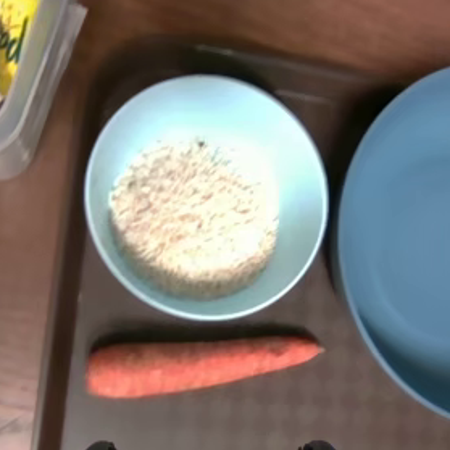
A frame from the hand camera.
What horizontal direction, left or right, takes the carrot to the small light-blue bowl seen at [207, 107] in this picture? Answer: right
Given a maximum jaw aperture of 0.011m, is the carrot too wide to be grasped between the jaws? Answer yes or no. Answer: yes
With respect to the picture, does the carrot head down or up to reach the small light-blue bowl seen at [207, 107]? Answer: up
